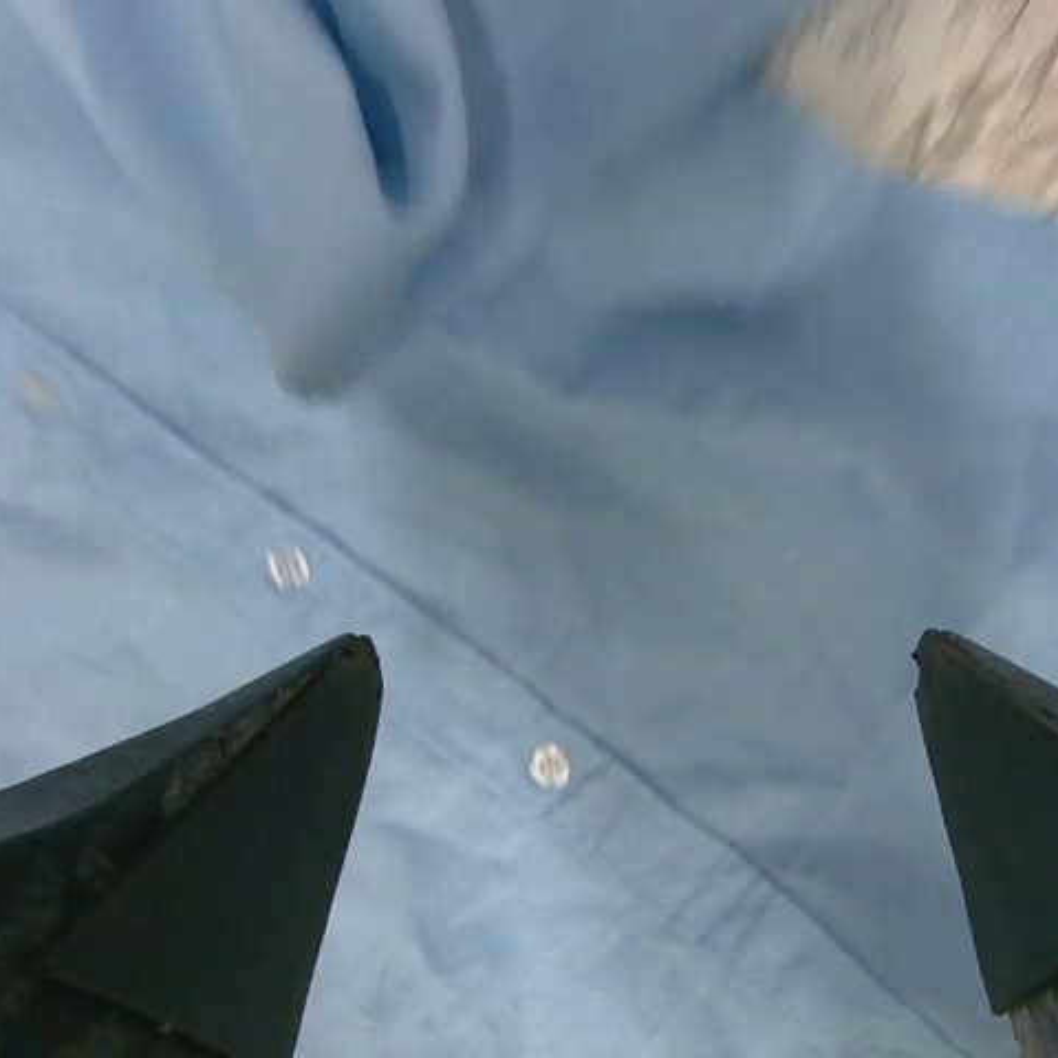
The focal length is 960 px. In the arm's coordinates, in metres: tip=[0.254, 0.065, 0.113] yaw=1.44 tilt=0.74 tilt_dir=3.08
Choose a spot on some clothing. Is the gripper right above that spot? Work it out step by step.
Clothing: pixel (761, 408)
Spot straight below the gripper: (678, 550)
Offset right in the image ≈ 0.022 m
Offset up in the image ≈ 0.038 m
Image right, in the arm's axes = (cos(yaw), sin(yaw)) = (cos(1.44), sin(1.44)) = (0.130, 0.991)
Image up, in the arm's axes = (-sin(yaw), cos(yaw)) = (-0.991, 0.130)
Move = offset right × image right + offset up × image up = 0.022 × (0.130, 0.991) + 0.038 × (-0.991, 0.130) = (-0.035, 0.027) m
Goal = tip + move = (0.254, 0.065) + (-0.035, 0.027) = (0.219, 0.092) m
Distance to move = √((-0.035)² + 0.027²) = 0.044 m
Lined up (within 0.02 m)? 0.044 ≥ 0.02, so no
